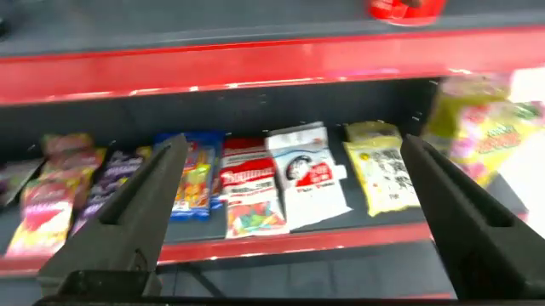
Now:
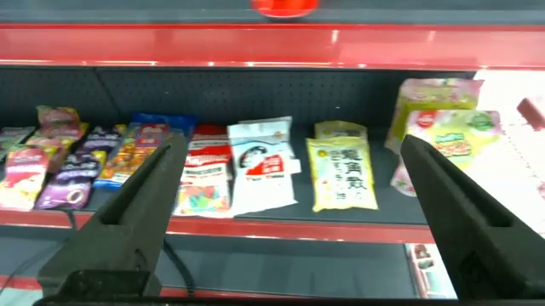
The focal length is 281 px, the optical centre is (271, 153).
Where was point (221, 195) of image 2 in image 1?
[273, 210]
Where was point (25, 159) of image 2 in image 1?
[46, 195]
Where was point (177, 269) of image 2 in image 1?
[210, 291]
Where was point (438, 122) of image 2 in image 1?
[489, 116]
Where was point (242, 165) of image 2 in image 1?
[289, 177]
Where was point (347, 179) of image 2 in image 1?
[396, 180]
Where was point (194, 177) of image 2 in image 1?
[241, 195]
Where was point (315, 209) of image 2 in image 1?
[371, 213]
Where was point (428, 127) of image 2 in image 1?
[480, 121]
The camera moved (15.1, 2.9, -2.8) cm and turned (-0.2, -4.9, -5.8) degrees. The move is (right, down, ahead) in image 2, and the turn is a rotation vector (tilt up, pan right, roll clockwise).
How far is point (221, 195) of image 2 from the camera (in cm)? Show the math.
Match in image 1: (273, 210)
Lens distortion: small
Without the rotation = (273, 210) rotated by (0.2, 4.9, 5.8) degrees = (291, 210)
Shift in x = 291 - 221 = 70 px
Pixels from centre = 291 - 271 = 20 px
Depth = (focal length * move right - pixels from centre * move ahead) / shift = (281 * 15.1 - 20 * (-2.8)) / 70 = (4243.1 - (-56)) / 70 = 4299.1 / 70 = 61.4 cm
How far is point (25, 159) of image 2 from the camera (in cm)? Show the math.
Match in image 1: (46, 195)
Lens distortion: small
Without the rotation = (46, 195) rotated by (0.2, 4.9, 5.8) degrees = (80, 171)
Shift in x = 80 - 25 = 55 px
Pixels from centre = 80 - 271 = -191 px
Depth = (focal length * move right - pixels from centre * move ahead) / shift = (281 * 15.1 - (-191) * (-2.8)) / 55 = (4243.1 - 534.8) / 55 = 3708.3 / 55 = 67.4 cm
